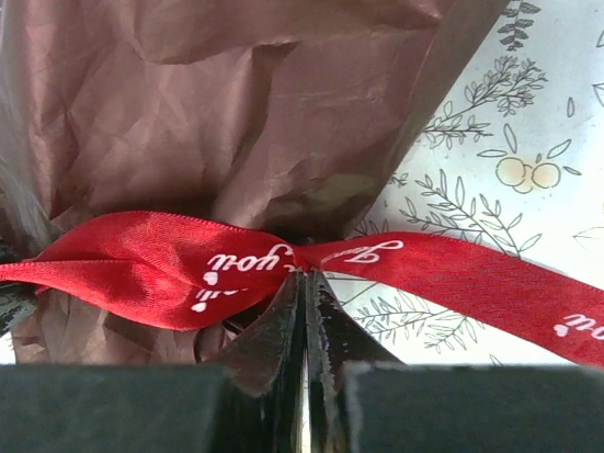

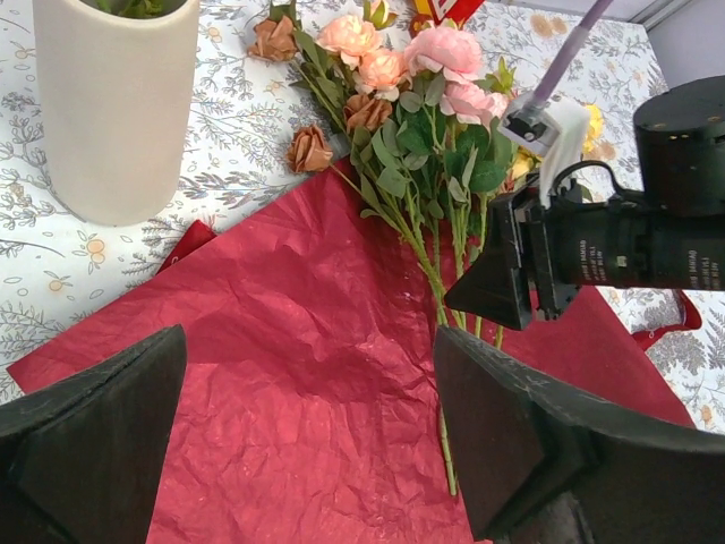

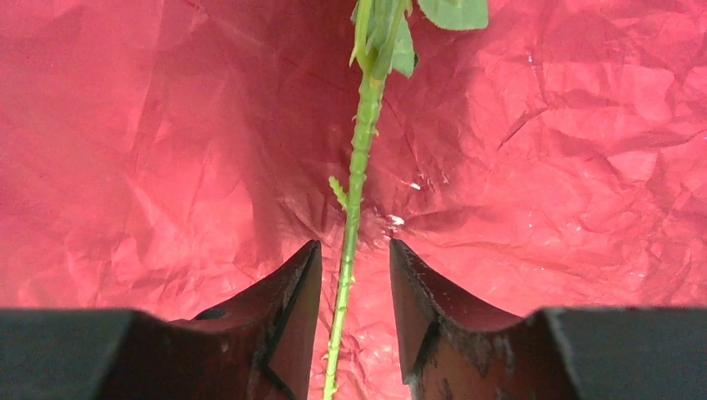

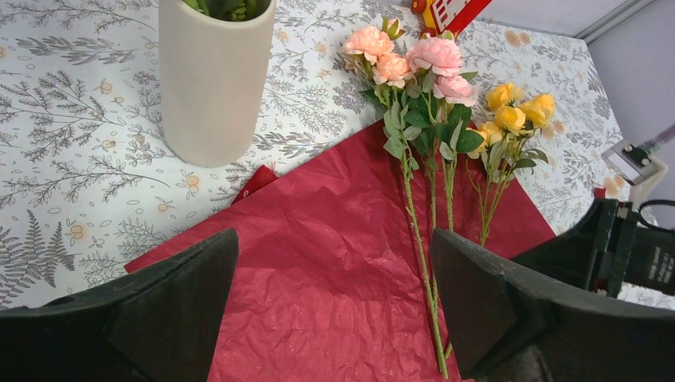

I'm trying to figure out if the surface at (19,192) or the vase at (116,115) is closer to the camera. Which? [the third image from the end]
vase at (116,115)
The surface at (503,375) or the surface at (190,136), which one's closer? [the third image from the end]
surface at (503,375)
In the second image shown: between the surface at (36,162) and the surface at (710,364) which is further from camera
surface at (710,364)
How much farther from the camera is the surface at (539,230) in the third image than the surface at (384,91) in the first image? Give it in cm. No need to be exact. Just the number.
2
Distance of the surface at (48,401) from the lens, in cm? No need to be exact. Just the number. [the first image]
3
